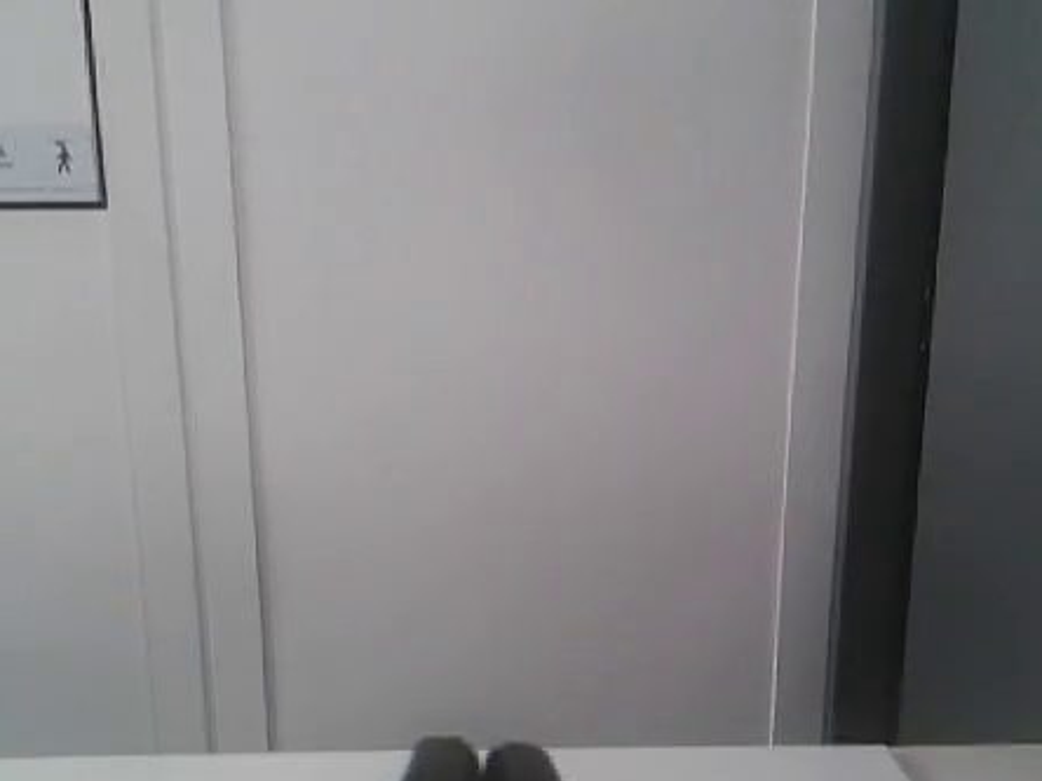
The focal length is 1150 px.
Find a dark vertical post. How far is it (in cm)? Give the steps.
Pixel: (888, 352)
Edge pixels: (855, 368), (928, 373)
Apparent size = √((928 − 855)² + (373 − 368)²) = 73 px
Real size ≈ 5.9 cm
Distance = focal length × real size / apparent size = 1150 × 5.9 / 73 = 92.9 cm
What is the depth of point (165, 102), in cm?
93.0
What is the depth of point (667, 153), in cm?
93.5
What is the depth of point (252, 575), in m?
1.028
